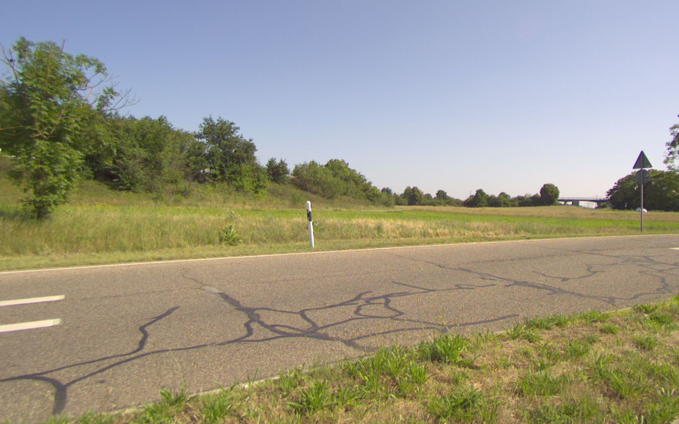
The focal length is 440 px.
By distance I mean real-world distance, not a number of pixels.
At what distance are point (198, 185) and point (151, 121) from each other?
344 inches

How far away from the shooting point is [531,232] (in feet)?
49.3

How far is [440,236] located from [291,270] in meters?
7.11

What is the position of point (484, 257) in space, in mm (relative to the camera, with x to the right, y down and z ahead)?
(3269, 981, 10045)

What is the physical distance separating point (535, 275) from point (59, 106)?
1176cm

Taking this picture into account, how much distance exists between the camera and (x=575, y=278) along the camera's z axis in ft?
25.2

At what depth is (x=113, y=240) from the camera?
1094 centimetres

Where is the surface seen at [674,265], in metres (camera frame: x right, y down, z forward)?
(6.87, 1.05, 9.13)

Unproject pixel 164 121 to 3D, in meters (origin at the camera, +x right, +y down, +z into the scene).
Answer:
(-19.28, -9.53, 48.27)

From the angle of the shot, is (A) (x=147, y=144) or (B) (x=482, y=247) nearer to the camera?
(B) (x=482, y=247)

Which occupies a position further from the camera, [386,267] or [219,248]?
[219,248]

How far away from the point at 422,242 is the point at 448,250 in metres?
1.57

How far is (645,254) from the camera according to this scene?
10.5 meters

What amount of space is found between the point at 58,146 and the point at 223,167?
44.1 m

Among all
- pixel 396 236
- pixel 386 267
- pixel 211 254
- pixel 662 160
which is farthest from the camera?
pixel 662 160

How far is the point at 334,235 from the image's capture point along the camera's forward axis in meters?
13.9

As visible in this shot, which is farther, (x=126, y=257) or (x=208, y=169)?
(x=208, y=169)

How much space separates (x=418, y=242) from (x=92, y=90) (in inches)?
405

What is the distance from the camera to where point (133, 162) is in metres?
42.8

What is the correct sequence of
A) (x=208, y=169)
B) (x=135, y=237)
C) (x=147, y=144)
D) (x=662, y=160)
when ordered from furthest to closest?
(x=208, y=169) → (x=147, y=144) → (x=662, y=160) → (x=135, y=237)

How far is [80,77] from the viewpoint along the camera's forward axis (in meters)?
11.7

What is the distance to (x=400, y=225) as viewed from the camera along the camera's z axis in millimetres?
15823

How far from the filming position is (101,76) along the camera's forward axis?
11.2 metres
